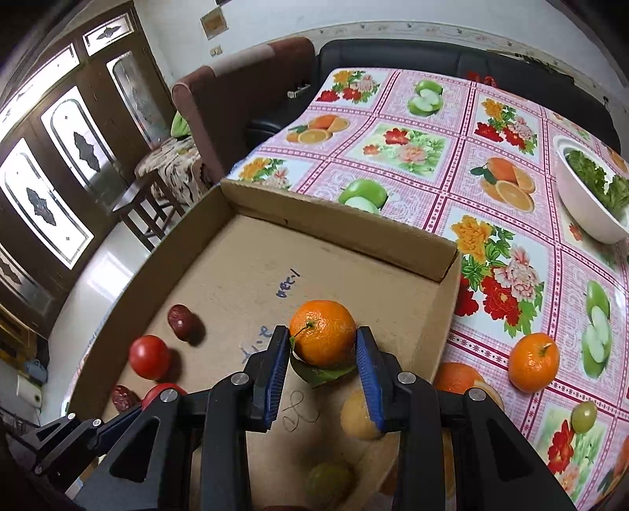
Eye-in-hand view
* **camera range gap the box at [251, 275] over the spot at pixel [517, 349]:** 78 mm
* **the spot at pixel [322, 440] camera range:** 107 mm
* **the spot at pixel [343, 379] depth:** 125 mm
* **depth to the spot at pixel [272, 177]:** 249 mm
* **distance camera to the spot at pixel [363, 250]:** 167 mm
